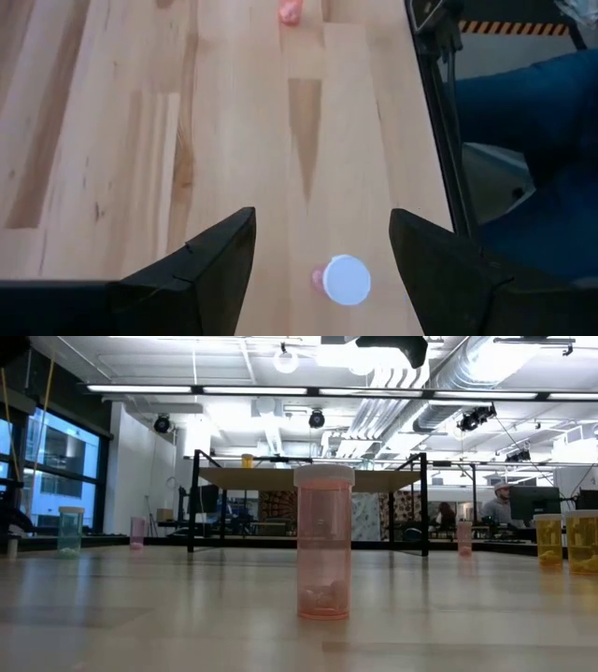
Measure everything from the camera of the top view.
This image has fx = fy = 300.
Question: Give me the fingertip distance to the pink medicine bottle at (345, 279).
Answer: 3.3 in

